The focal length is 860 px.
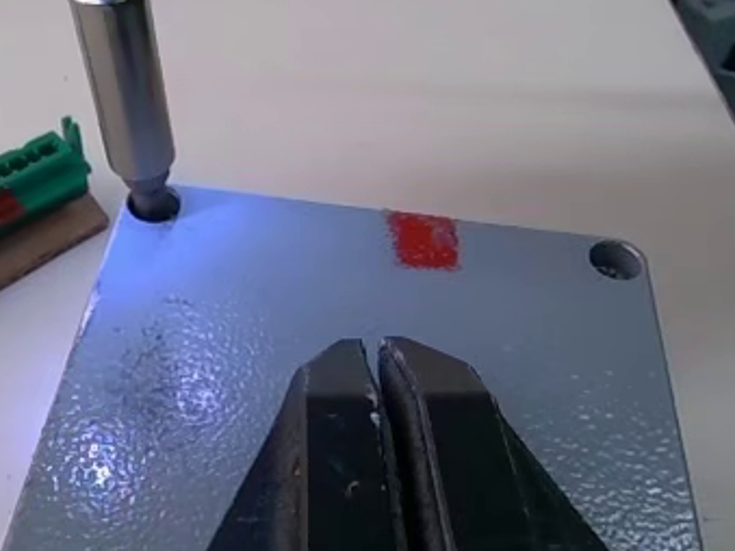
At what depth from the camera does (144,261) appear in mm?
118

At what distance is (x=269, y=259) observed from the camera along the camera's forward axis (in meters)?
0.122

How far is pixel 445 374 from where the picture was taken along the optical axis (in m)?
0.091

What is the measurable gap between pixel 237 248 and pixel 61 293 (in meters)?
0.074

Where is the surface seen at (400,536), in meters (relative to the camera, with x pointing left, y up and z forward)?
(-0.003, -0.021, 0.068)

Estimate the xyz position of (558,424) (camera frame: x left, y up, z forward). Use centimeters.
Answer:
(-2.4, -1.9, 11.1)

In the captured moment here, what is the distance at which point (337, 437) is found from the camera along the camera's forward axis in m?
0.079

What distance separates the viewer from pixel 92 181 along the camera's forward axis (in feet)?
0.663

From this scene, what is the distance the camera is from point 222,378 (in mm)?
108

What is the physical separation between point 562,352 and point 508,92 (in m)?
0.145

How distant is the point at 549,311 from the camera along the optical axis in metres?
0.123

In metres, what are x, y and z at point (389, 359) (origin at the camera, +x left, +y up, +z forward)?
(-0.002, -0.010, 0.100)

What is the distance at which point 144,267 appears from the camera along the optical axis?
4.64 inches

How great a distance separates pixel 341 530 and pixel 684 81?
23.5 centimetres

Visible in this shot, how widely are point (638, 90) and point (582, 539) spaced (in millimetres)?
215

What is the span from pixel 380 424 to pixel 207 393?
0.032 metres

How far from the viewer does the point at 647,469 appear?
0.358ft
